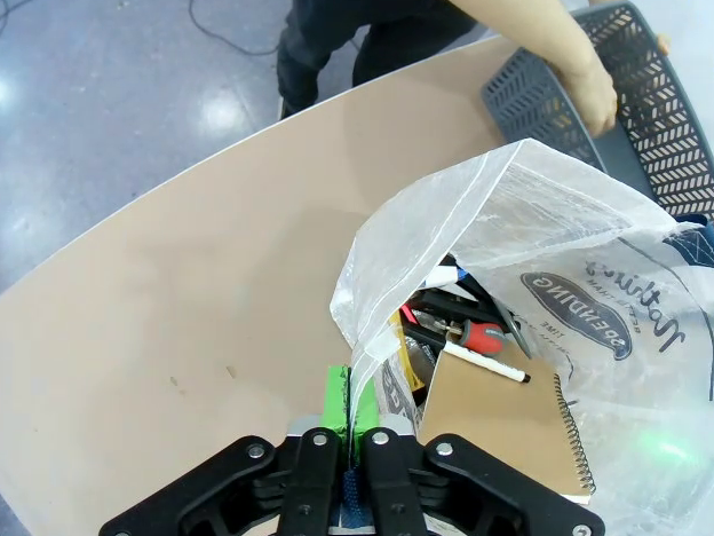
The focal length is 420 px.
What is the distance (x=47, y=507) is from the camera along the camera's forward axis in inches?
12.96

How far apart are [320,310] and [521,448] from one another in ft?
0.73

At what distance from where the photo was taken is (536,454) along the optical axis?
10.91 inches

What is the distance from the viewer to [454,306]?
0.36 m

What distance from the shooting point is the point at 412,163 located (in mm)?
418

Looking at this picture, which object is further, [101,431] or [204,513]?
[101,431]

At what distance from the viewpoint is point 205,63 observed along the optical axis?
129.0 centimetres

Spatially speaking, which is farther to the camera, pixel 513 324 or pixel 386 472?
pixel 513 324

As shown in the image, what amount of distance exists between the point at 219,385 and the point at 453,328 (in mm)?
229

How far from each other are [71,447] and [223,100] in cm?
123.8

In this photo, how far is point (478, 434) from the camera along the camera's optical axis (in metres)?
0.29

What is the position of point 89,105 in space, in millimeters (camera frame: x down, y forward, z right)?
(-587, 1204, -966)

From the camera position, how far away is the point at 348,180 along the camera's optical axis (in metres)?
0.41

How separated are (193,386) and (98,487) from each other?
176 mm

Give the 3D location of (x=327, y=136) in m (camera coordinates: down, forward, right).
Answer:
(-0.132, 0.403, -0.029)

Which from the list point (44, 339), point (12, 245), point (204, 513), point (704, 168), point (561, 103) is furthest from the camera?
point (12, 245)

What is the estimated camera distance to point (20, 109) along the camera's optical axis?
1136 mm
